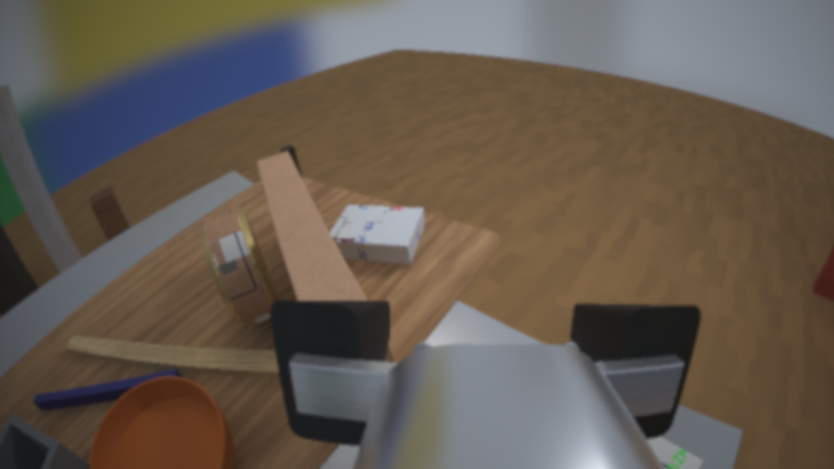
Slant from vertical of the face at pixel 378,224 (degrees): 90
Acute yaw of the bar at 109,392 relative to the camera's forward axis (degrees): 77
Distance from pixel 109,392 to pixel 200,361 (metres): 0.09
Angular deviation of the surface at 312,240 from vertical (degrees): 90
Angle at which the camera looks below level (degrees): 36
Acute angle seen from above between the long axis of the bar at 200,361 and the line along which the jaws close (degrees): 5
